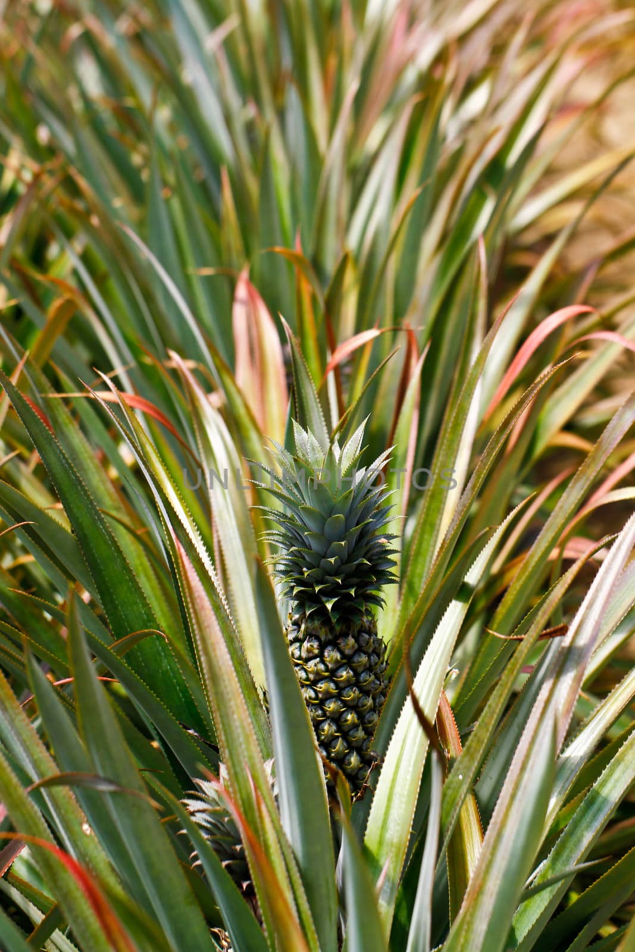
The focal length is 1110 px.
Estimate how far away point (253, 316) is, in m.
1.221
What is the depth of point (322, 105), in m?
1.649
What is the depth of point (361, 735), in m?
0.839
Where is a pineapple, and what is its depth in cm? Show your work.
Position in the image: (334, 588)
Endpoints: (311, 434), (354, 791)
Apparent size = √((354 - 311)² + (791 - 434)²) = 360 px
Actual size ≈ 26.6 cm
Distance = focal length × actual size / apparent size = 1110 × 26.6 / 360 = 82.0 cm
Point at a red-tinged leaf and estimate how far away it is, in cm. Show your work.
Position in the image: (260, 360)
Endpoints: (241, 272), (281, 442)
Apparent size = √((281 - 241)² + (442 - 272)²) = 175 px
Actual size ≈ 18.8 cm
Distance = focal length × actual size / apparent size = 1110 × 18.8 / 175 = 119.2 cm
